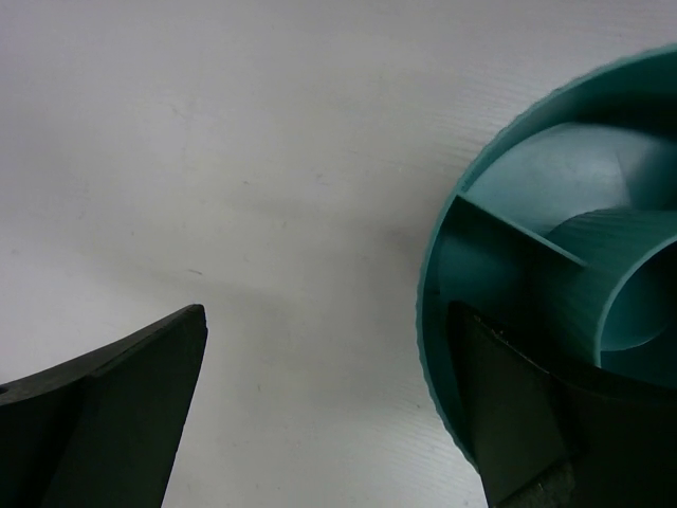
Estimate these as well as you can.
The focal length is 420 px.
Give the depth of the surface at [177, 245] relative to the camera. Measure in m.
0.257
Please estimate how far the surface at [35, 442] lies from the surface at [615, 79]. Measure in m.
0.152
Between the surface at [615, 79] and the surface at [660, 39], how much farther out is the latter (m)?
0.071
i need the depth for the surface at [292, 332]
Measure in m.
0.244
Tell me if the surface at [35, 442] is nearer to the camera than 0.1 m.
Yes
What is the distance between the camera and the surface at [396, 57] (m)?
0.212
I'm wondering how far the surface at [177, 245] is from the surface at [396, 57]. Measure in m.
0.166
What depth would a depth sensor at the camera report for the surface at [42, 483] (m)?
0.069
